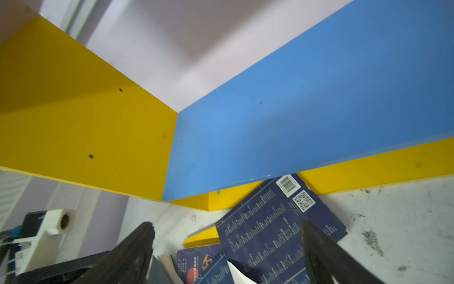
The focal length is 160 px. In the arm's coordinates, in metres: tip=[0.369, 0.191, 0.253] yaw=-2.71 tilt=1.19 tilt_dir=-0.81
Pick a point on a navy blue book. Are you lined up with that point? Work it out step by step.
Navy blue book: at (259, 229)
Where the gripper would land if lowered vertically: (285, 239)
Error right in the picture ≈ -0.079 m
Error up in the picture ≈ 0.022 m
Picture right, in the arm's axes = (cos(yaw), sin(yaw)) = (cos(-2.71), sin(-2.71)) = (-0.908, -0.418)
Picture up, in the arm's axes = (-sin(yaw), cos(yaw)) = (0.418, -0.908)
Move = error right * picture right + error up * picture up = -0.079 * (-0.908, -0.418) + 0.022 * (0.418, -0.908) = (0.081, 0.013) m
Goal = tip + move = (0.369, 0.191) + (0.081, 0.013) = (0.450, 0.204) m
Length of the move = sqrt(0.081^2 + 0.013^2) = 0.082 m
Lined up (within 0.02 m)? 0.082 >= 0.02, so no
